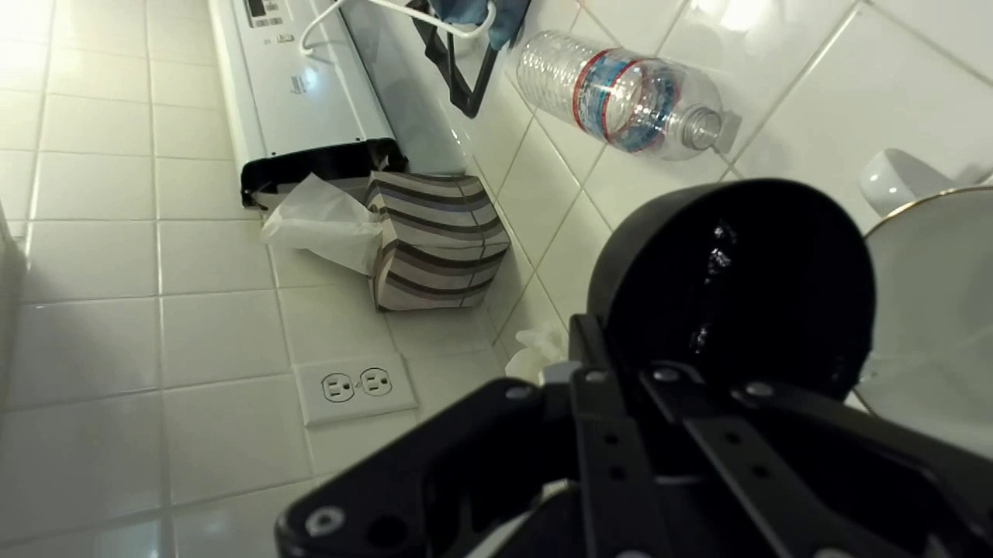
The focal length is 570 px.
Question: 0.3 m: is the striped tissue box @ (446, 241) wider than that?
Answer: No.

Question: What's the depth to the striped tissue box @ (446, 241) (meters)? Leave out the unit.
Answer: 0.583

